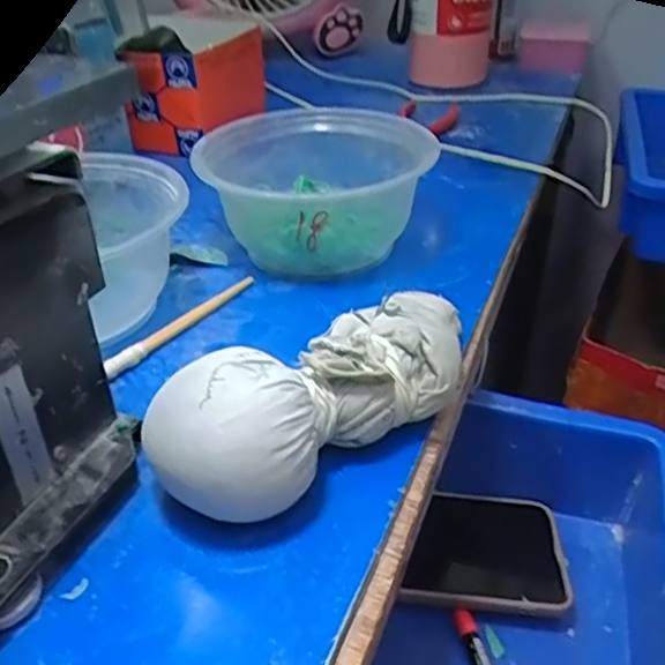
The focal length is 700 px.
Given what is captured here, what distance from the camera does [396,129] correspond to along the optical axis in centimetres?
41.7

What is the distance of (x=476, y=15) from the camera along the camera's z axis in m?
0.639

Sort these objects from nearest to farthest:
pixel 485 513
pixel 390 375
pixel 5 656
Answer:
pixel 5 656, pixel 390 375, pixel 485 513

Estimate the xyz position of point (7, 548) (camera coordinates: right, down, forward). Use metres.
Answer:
(-0.104, 0.069, 0.224)

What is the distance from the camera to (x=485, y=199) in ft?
1.560

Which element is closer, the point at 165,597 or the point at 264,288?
the point at 165,597

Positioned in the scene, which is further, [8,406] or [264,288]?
[264,288]

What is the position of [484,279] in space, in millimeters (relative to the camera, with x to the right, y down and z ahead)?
(84, -29, 385)

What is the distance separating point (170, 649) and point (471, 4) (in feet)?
1.954

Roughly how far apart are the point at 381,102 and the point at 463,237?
0.965 ft

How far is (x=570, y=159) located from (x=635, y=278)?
16.8 cm

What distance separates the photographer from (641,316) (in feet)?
3.029

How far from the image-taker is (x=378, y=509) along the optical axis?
0.254 meters

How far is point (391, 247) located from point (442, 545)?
0.642 feet

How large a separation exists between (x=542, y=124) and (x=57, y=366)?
472 mm

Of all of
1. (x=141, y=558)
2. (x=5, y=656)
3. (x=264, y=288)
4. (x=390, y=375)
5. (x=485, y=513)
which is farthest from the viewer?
(x=485, y=513)

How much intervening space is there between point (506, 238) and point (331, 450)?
209mm

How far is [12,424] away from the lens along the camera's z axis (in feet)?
0.734

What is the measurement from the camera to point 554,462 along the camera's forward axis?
40.4 centimetres

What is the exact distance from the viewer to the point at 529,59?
0.710 metres

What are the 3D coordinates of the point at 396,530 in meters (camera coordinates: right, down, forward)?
(0.023, 0.072, 0.252)

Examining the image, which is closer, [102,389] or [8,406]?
[8,406]

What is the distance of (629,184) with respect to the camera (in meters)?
0.565
